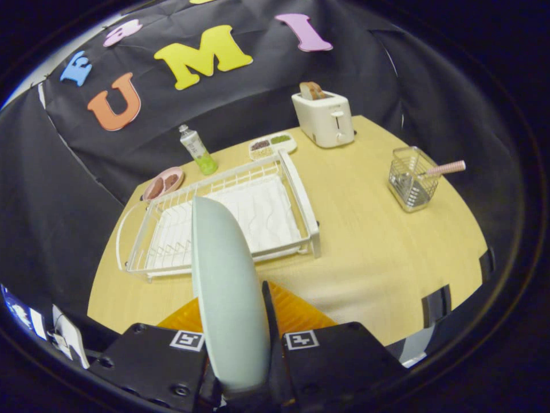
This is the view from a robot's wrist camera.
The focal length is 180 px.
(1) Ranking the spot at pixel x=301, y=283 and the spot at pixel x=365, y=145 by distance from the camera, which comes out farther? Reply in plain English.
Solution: The spot at pixel x=365, y=145 sits farther back.
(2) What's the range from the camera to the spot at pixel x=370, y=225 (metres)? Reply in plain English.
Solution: 0.296 metres or so.
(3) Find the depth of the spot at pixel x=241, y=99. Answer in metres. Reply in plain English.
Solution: 0.632 metres.
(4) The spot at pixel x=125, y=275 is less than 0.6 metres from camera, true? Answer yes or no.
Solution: Yes
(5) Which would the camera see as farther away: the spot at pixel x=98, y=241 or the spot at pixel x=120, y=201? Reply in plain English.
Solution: The spot at pixel x=120, y=201 is more distant.
